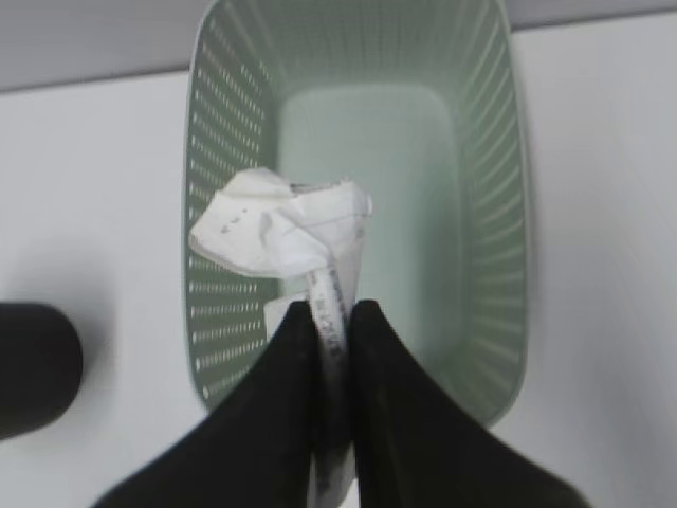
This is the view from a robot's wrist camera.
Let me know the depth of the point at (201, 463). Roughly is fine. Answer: 6 cm.
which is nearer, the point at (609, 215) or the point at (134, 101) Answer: The point at (609, 215).
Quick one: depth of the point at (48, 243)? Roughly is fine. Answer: 33 cm.
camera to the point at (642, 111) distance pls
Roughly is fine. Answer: 30 cm.
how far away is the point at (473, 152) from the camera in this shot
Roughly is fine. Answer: 30 cm.
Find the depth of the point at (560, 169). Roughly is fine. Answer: 30 cm.
